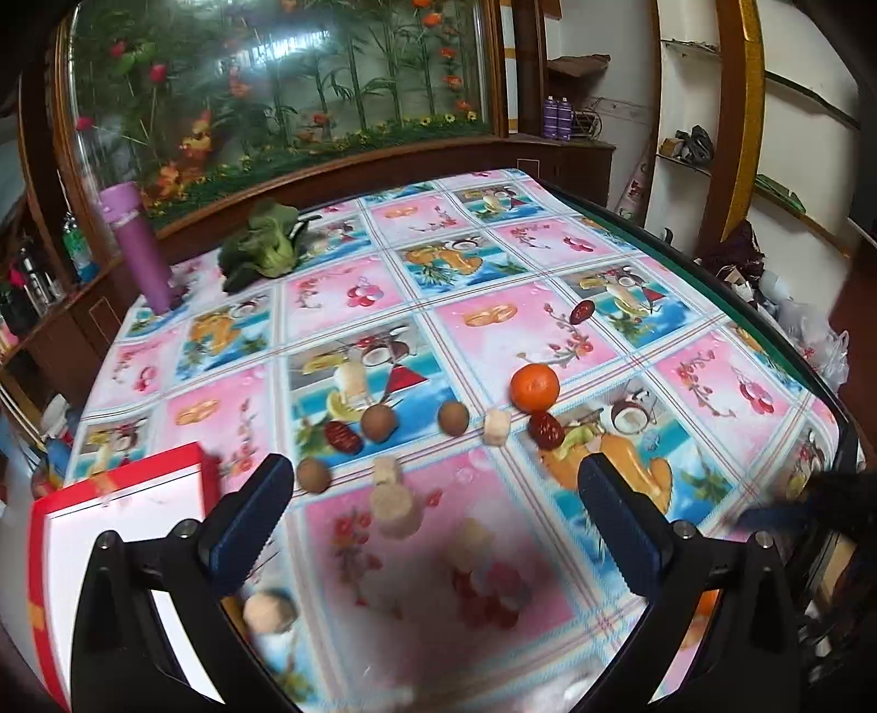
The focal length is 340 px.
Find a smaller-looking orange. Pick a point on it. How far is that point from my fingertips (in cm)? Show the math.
Where the fingertips would meet: pixel (434, 449), depth ≈ 13.1 cm
Smaller-looking orange: pixel (534, 389), depth ≈ 21.3 cm
Ahead = object depth - fingertip depth = 21.3 - 13.1 = 8.2 cm
Right of the fingertips ≈ 6.5 cm
Down from the fingertips ≈ -1.7 cm
Total distance = sqrt(ahead^2 + right^2 + down^2) = sqrt(8.2^2 + 6.5^2 + (-1.7)^2) = 10.6 cm
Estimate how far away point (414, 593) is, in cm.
14.1
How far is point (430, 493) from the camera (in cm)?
18.6
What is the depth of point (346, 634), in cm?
12.0
